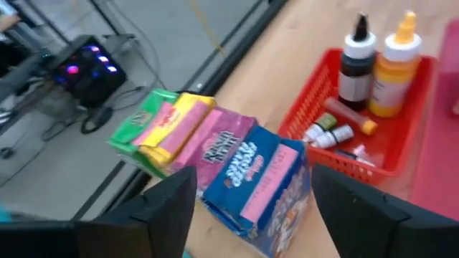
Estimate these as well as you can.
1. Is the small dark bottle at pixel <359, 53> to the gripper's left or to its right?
Right
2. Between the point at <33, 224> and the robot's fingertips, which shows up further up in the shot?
The robot's fingertips
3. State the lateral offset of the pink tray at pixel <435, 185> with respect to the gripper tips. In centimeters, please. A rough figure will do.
18 cm right
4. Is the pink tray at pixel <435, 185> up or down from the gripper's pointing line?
Down
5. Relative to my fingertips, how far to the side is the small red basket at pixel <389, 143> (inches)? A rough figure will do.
6 in right
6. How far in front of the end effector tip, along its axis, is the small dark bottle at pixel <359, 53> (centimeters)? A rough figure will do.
15 cm
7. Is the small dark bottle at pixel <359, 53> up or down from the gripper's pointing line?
Up
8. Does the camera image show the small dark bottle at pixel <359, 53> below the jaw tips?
No
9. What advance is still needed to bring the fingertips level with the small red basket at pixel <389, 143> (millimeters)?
137 mm
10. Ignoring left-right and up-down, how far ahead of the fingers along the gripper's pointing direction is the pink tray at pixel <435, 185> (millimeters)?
90 mm
